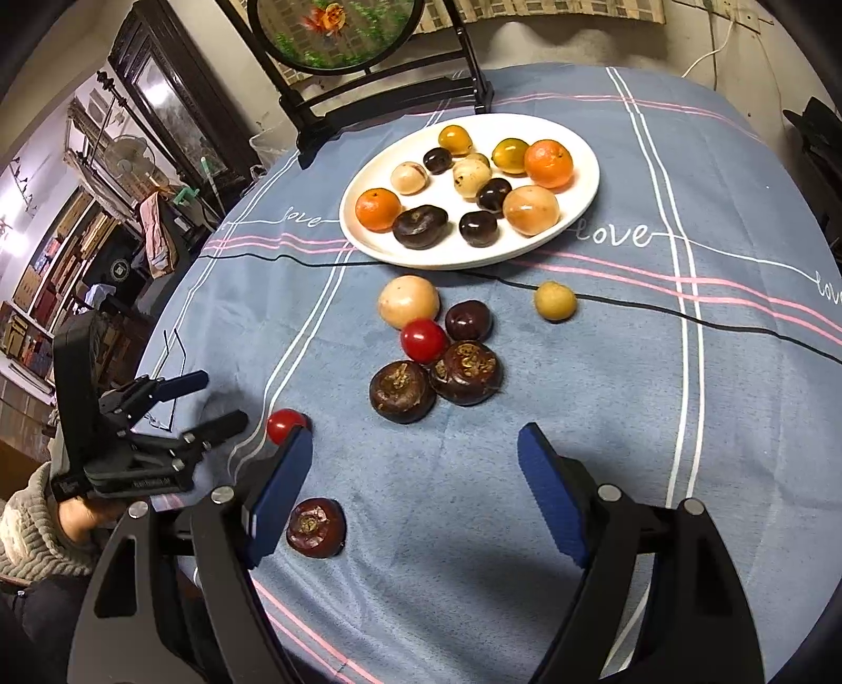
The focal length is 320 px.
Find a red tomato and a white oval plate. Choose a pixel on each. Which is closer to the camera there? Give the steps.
Red tomato: at (422, 338), depth ≈ 21.0 cm
White oval plate: at (487, 129), depth ≈ 32.2 cm
Comparison: 21.0 < 32.2
Closer to the camera: red tomato
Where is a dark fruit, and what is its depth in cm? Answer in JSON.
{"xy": [317, 521], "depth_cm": 17.7}
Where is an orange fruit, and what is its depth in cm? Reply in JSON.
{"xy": [548, 162], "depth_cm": 23.1}
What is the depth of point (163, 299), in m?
1.564
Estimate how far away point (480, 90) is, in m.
0.361
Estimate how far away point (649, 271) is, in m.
0.188
